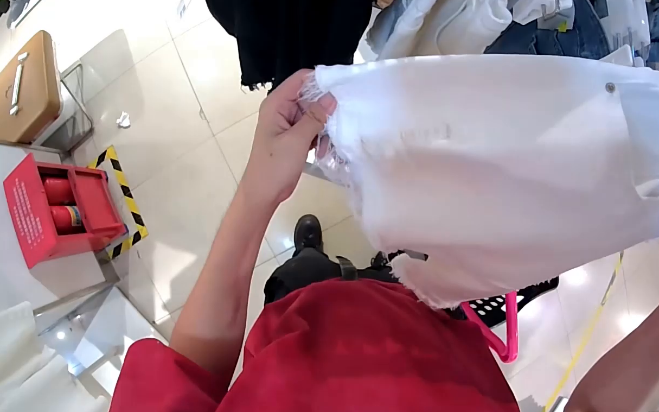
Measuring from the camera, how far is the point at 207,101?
4.672 ft

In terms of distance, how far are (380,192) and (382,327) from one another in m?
0.165

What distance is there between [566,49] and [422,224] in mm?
268

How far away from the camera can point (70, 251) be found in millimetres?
1007

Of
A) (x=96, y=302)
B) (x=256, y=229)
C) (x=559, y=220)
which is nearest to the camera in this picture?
(x=559, y=220)

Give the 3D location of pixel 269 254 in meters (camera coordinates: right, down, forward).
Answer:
(-0.266, 0.210, 1.434)

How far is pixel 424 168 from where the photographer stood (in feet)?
0.810

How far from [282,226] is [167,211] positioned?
0.562 meters

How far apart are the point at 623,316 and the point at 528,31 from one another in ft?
7.773

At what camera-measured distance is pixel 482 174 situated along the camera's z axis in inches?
8.85

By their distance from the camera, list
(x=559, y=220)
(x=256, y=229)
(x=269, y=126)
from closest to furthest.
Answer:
(x=559, y=220), (x=269, y=126), (x=256, y=229)

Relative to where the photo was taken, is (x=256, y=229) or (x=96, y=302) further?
(x=96, y=302)

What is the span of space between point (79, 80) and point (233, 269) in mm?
1856

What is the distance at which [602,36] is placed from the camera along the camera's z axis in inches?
8.34

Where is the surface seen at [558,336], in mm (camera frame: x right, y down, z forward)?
(1299, 715, 1448)

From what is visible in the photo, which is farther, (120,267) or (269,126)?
(120,267)

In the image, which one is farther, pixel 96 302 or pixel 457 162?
pixel 96 302

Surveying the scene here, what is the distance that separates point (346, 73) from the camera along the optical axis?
0.233 m

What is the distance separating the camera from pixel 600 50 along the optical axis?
215 mm

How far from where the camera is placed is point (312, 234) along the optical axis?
1.357 m

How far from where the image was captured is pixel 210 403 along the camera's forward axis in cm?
22.9

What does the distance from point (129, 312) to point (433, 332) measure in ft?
5.122

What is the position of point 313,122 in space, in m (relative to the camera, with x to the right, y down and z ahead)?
(-0.014, -0.071, 0.275)
